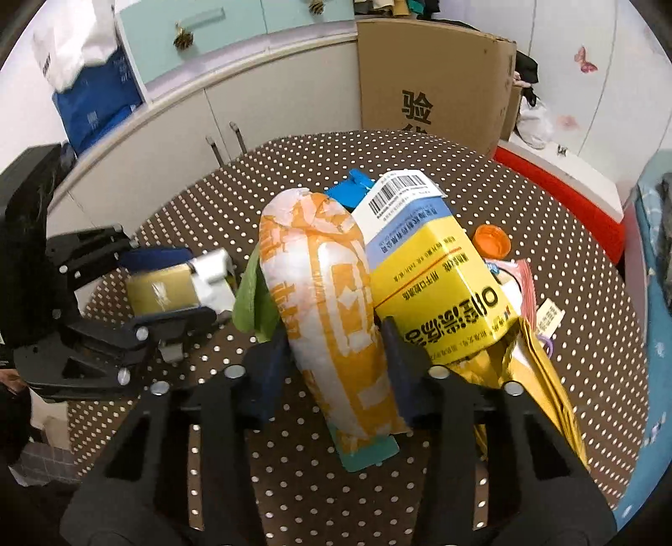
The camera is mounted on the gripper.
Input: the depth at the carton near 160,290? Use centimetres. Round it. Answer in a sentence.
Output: The carton near 160,290 sits about 13 centimeters away.
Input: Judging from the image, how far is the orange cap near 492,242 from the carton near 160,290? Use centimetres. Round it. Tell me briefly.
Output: Around 22 centimeters.
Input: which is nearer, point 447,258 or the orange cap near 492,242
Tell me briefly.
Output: Point 447,258.
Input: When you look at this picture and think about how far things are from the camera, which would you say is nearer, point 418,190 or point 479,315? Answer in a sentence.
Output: Point 479,315 is nearer the lens.
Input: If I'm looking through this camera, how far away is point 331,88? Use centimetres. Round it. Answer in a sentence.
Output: Its depth is about 68 centimeters.
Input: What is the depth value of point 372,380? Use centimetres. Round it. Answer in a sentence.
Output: The depth is 9 centimeters.
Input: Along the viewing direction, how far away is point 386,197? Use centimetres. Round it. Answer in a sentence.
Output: Its depth is about 12 centimeters.
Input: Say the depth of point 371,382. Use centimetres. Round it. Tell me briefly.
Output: Estimated at 9 centimeters.
